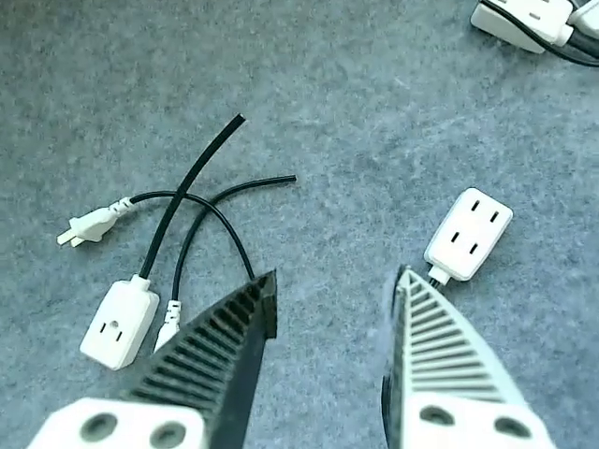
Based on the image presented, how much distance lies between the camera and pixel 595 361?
0.25 metres

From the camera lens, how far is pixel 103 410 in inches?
2.94

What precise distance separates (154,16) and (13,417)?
29.4 centimetres

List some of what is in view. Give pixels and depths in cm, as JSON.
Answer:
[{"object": "small socket", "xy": [120, 323], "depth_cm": 26.3}, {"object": "lone plug", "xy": [89, 225], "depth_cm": 27.4}]

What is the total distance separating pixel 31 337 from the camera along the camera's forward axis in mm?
291

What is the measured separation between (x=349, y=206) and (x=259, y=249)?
0.07 metres

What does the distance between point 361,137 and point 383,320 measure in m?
0.12

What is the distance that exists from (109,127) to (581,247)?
317 mm

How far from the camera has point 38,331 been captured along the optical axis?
0.29m

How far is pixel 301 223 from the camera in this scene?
276 millimetres

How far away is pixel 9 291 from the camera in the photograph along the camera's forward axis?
0.30 meters

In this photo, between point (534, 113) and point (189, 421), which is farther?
point (534, 113)

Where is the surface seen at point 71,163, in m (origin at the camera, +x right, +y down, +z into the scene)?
(-0.160, -0.044, 0.298)

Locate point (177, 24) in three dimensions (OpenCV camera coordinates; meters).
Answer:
(-0.085, -0.140, 0.296)

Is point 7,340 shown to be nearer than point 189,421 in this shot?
No

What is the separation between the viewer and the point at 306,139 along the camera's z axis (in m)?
0.28

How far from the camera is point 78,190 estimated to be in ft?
0.97
